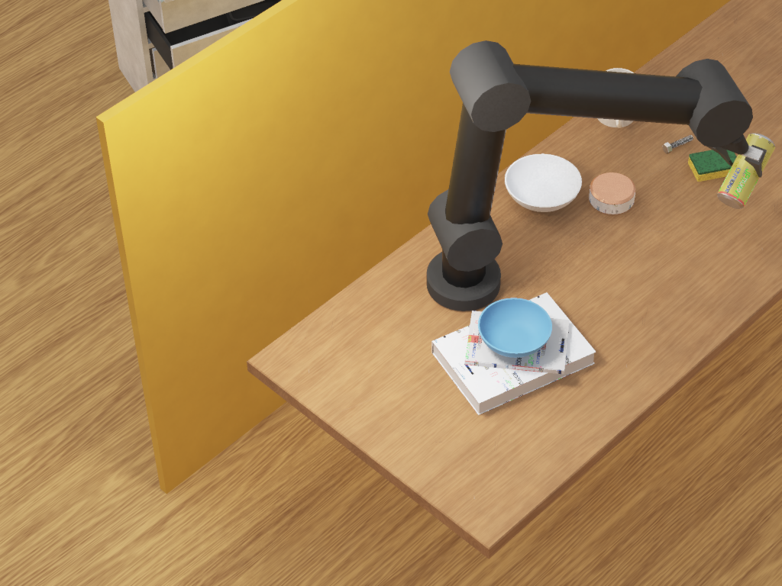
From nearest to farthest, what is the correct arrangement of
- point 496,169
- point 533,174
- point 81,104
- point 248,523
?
point 496,169 → point 533,174 → point 248,523 → point 81,104

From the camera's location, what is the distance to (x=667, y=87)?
304.0 centimetres

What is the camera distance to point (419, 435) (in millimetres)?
3110

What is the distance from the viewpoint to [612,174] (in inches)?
137.04

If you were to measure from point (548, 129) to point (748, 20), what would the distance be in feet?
1.938

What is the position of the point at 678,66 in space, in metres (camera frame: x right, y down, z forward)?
(0.580, -0.457, 3.740)

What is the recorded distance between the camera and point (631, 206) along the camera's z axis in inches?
136.37

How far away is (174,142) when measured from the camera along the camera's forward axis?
10.691 ft

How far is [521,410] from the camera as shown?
10.312ft

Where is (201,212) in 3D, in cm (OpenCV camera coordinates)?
(-35.1, -14.9, 342.7)

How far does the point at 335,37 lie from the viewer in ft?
11.317

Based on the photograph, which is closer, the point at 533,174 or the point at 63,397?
the point at 533,174

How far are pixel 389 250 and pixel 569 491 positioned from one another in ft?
2.120

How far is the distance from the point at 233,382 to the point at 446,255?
79.6 cm

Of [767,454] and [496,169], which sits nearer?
[496,169]

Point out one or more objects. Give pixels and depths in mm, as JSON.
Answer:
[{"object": "bolt", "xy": [676, 143], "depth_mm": 3567}, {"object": "can", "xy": [612, 193], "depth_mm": 3446}]

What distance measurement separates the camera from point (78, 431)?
397.2 cm

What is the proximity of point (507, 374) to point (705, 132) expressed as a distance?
52.5 cm
